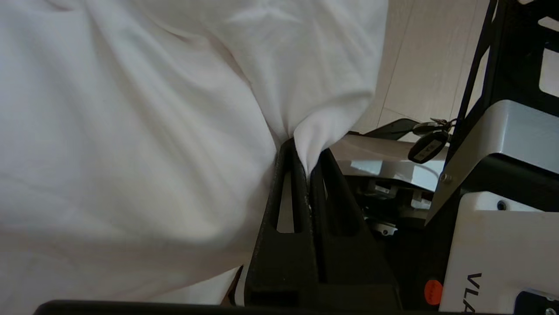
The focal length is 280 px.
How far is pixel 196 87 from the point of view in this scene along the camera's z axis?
0.426ft

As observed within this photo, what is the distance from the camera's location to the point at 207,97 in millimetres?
131

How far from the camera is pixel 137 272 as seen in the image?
14.7 centimetres
